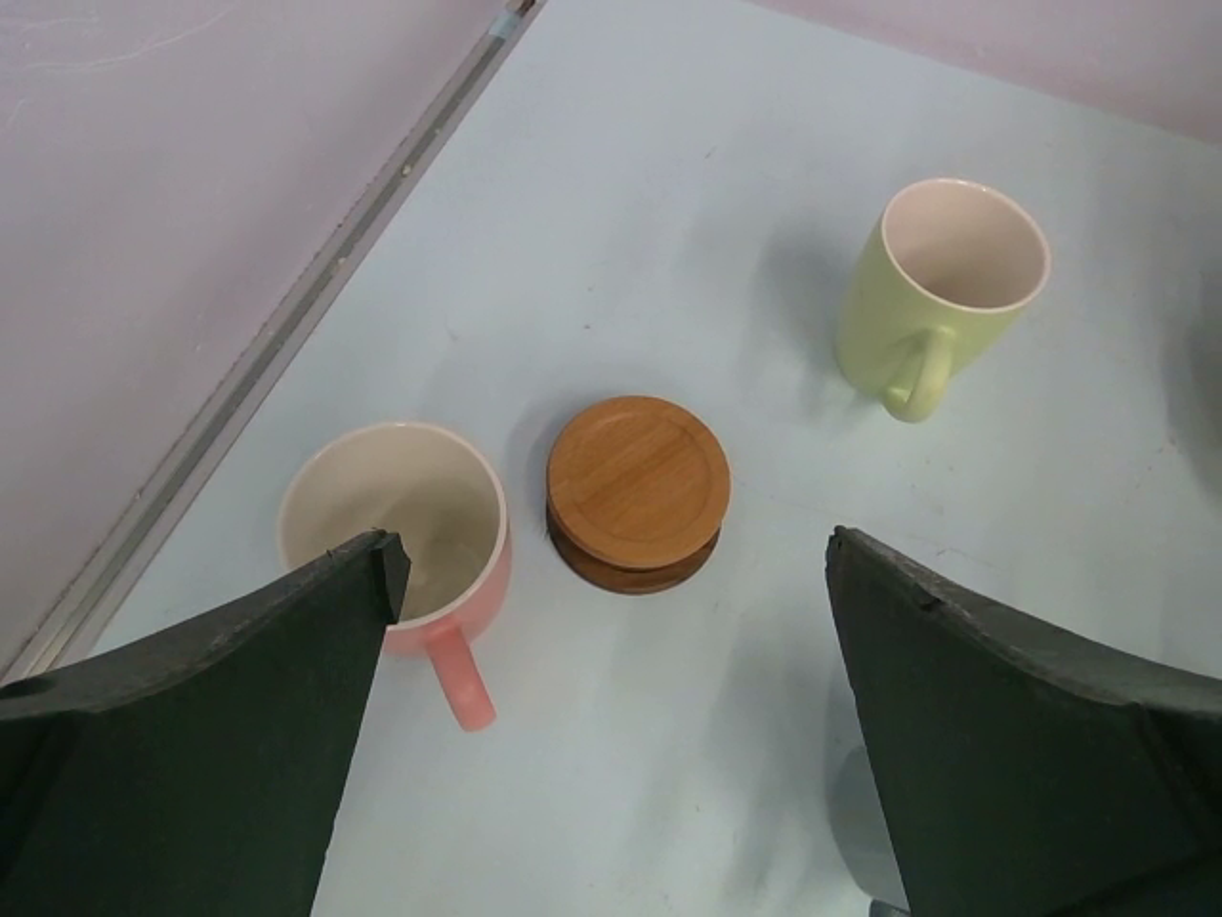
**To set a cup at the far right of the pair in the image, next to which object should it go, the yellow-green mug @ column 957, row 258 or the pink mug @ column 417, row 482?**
the yellow-green mug

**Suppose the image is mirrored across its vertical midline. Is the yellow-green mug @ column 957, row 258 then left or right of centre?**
left

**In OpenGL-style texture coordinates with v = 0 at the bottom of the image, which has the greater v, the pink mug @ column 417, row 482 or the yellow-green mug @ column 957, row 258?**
the yellow-green mug

